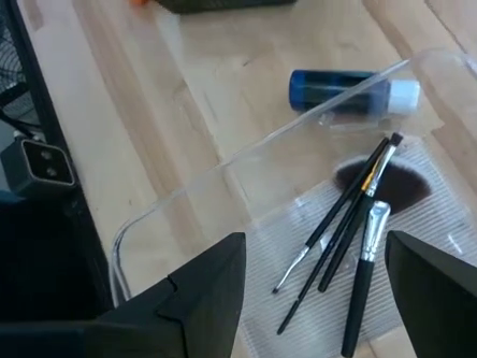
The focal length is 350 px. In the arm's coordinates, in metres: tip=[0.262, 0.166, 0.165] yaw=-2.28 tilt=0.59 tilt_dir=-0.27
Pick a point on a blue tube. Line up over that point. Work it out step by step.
Blue tube: at (319, 86)
Spot straight below the gripper: (365, 252)
Offset right in the image ≈ -0.029 m
Offset up in the image ≈ 0.128 m
Image right, in the arm's axes = (cos(yaw), sin(yaw)) = (cos(-2.28), sin(-2.28)) = (-0.651, -0.759)
Image up, in the arm's axes = (-sin(yaw), cos(yaw)) = (0.759, -0.651)
Move = offset right · image right + offset up · image up = -0.029 · (-0.651, -0.759) + 0.128 · (0.759, -0.651) = (0.116, -0.061) m
New position = tip + move = (0.262, 0.166) + (0.116, -0.061) = (0.378, 0.105) m
Length of the move = √(0.116² + (-0.061)²) = 0.131 m
Already lined up (within 0.02 m)? 0.131 ≥ 0.02, so no
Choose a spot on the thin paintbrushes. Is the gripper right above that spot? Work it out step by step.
Thin paintbrushes: at (338, 232)
Spot straight below the gripper: (365, 252)
Offset right in the image ≈ -0.021 m
Offset up in the image ≈ 0.015 m
Image right, in the arm's axes = (cos(yaw), sin(yaw)) = (cos(-2.28), sin(-2.28)) = (-0.651, -0.759)
Image up, in the arm's axes = (-sin(yaw), cos(yaw)) = (0.759, -0.651)
Move = offset right · image right + offset up · image up = -0.021 · (-0.651, -0.759) + 0.015 · (0.759, -0.651) = (0.025, 0.006) m
New position = tip + move = (0.262, 0.166) + (0.025, 0.006) = (0.287, 0.172) m
Length of the move = √(0.025² + 0.006²) = 0.026 m
Lined up (within 0.02 m)? 0.026 ≥ 0.02, so no
